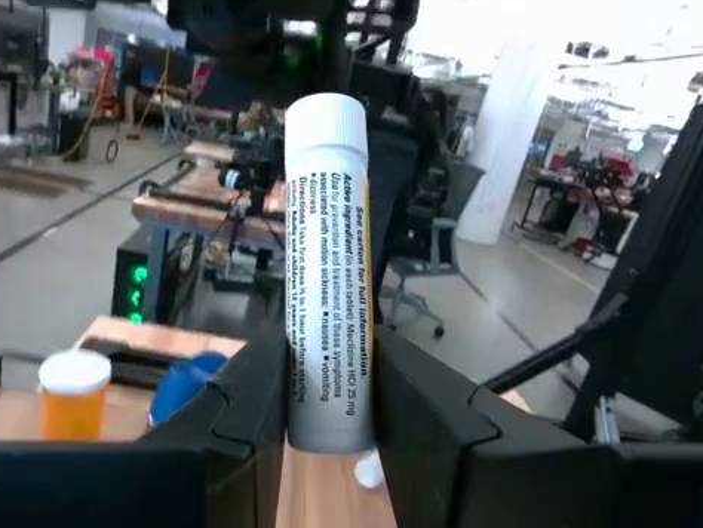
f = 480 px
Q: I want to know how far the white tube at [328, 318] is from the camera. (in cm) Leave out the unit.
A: 10
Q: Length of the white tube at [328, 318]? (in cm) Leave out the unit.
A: 7
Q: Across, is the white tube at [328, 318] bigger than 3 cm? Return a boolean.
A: False
